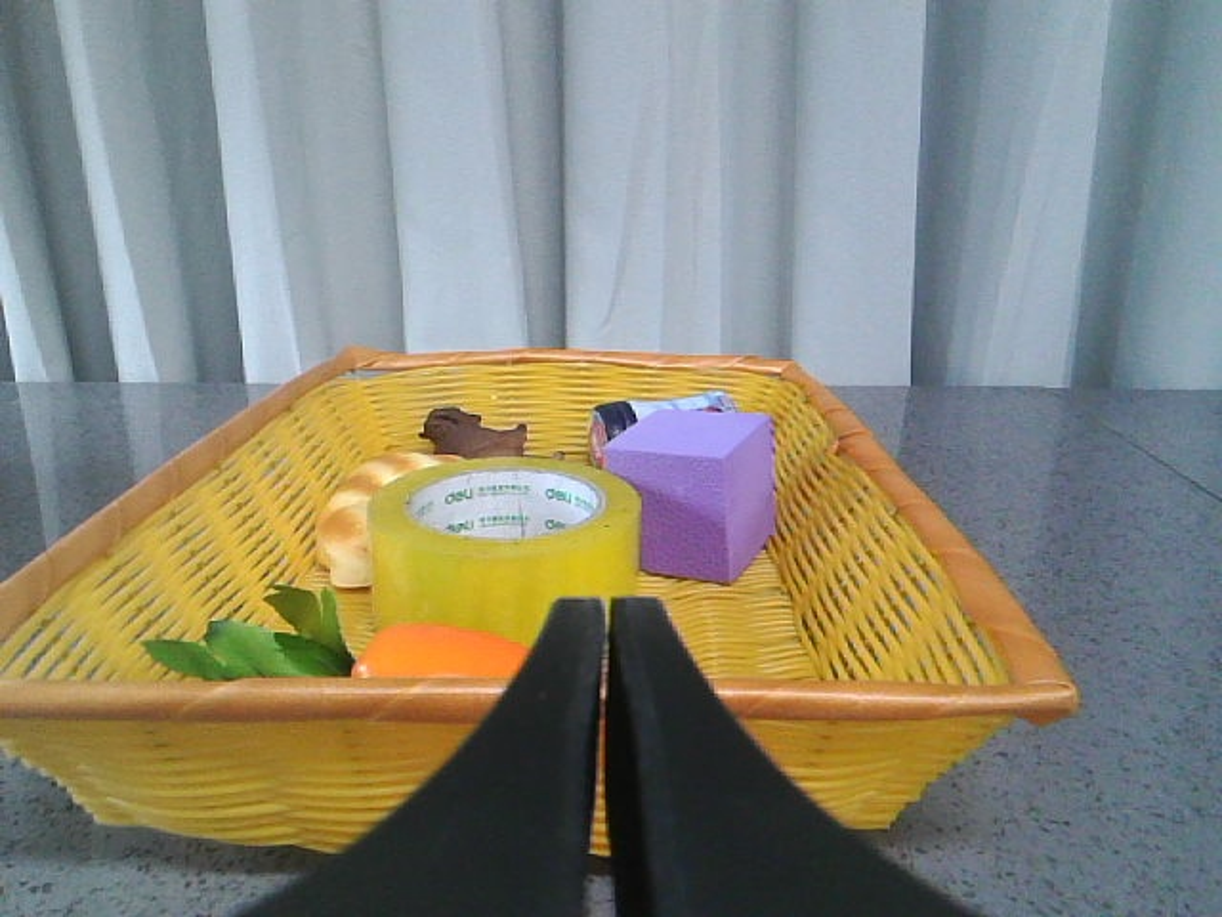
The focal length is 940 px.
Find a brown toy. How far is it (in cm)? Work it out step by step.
Pixel: (455, 434)
Edges: (423, 427), (524, 441)
Size in the image = sqrt((524 - 423)**2 + (441 - 427)**2) = 102 px
Physical size ~ 5.5 cm
Distance = focal length * physical size / size in the image = 940 * 5.5 / 102 = 50.7 cm
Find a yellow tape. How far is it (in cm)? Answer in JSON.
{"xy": [524, 520], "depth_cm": 41.8}
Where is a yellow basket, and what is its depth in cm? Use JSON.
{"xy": [871, 650], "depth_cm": 31.5}
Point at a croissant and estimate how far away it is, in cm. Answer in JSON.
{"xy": [340, 530], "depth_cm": 40.0}
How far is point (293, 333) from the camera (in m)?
0.73
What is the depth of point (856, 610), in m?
0.34
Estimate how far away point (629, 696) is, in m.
0.09
